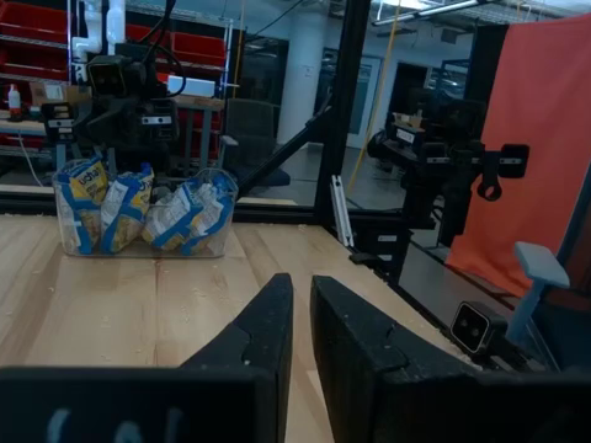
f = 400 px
The camera is separated from point x=482, y=351 by 0.44 metres.
The depth of point x=409, y=37 is 4.82 metres.
The nearer to the camera, of point x=368, y=313 and point x=25, y=60, is point x=368, y=313.
Between point x=392, y=46 and point x=80, y=149, the one that comes first in depth is point x=80, y=149.
